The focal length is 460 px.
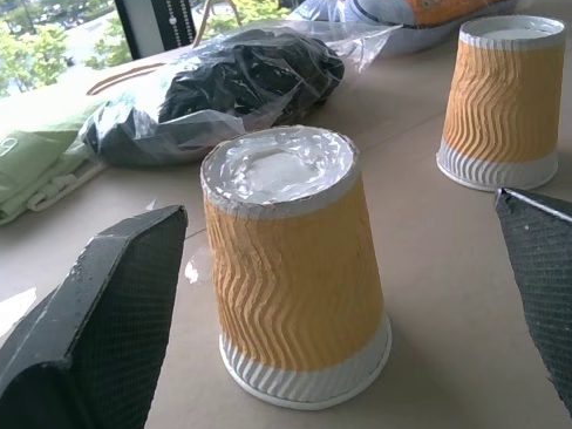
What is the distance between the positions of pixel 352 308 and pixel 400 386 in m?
0.04

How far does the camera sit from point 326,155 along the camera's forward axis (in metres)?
0.16

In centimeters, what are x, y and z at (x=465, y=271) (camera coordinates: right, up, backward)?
(8.5, -2.7, -21.7)

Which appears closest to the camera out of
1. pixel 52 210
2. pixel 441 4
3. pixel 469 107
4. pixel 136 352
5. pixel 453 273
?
pixel 136 352

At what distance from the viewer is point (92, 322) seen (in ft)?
0.21

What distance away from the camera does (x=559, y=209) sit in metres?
0.08

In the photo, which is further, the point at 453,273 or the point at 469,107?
the point at 469,107

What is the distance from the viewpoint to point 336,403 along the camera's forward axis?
17.0cm

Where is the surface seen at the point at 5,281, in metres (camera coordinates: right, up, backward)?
(-0.152, -0.036, -0.255)

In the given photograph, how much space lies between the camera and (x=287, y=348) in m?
0.17

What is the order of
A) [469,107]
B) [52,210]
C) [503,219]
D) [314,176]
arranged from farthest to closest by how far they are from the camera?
[52,210], [469,107], [314,176], [503,219]

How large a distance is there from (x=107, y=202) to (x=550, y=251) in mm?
293

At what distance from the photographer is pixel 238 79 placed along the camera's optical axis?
0.32 meters

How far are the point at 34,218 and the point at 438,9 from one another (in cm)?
41.7

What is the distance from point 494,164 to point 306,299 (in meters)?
0.17

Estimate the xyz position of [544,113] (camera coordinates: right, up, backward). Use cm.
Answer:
(14.4, 5.6, -24.9)

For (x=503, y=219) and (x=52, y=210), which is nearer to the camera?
(x=503, y=219)

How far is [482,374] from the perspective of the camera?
0.563 feet

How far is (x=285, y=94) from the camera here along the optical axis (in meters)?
0.34

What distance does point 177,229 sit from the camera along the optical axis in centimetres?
9.8

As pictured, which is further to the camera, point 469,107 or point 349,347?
point 469,107

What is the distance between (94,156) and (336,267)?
0.24 metres

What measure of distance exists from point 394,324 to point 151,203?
7.30 inches
